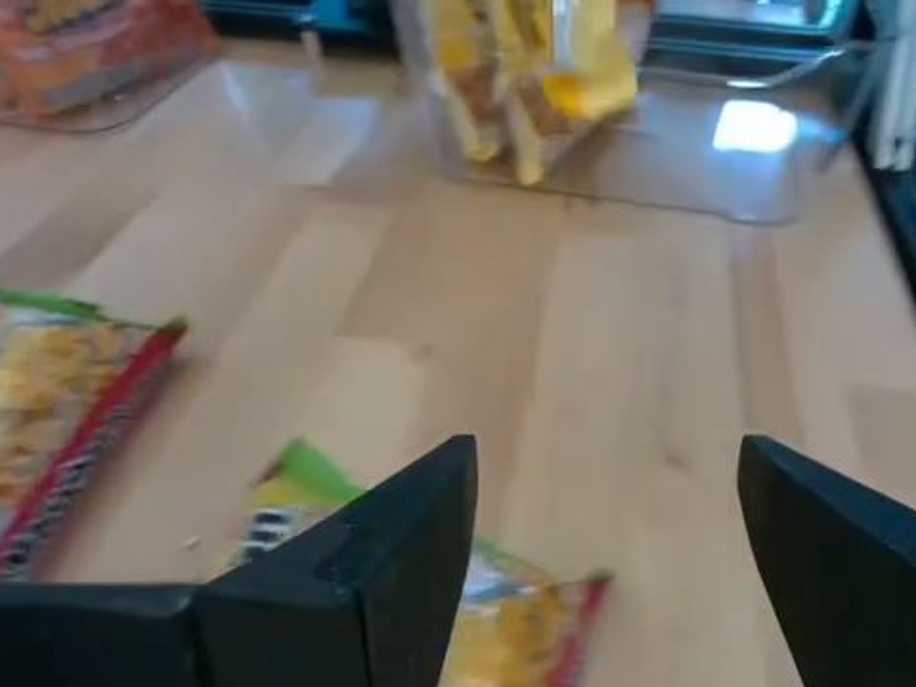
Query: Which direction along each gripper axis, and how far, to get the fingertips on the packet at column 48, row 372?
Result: Left: 194 millimetres; down: 29 millimetres; forward: 111 millimetres.
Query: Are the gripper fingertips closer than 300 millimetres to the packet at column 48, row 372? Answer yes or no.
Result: Yes.
